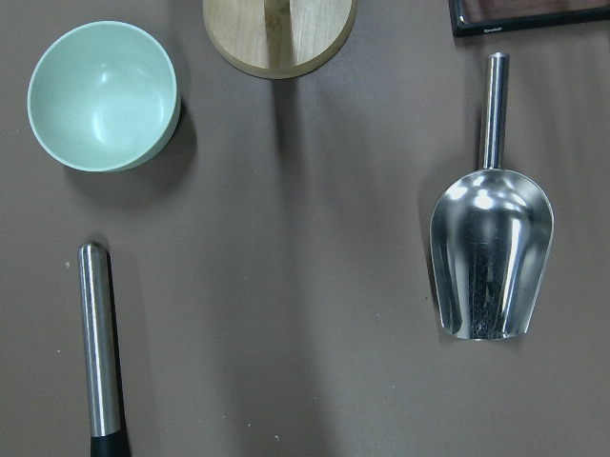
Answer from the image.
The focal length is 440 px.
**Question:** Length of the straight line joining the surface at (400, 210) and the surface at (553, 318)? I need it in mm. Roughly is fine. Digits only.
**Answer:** 159

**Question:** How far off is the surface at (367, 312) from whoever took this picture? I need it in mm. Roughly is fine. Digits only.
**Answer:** 395

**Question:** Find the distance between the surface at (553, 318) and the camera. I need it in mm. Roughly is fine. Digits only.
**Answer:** 380

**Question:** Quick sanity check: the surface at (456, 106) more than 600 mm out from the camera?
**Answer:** no

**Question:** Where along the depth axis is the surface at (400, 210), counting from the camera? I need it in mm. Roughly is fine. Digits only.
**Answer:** 400

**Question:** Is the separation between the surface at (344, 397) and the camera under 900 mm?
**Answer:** yes

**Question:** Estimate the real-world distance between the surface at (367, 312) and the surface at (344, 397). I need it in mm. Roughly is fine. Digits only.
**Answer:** 77

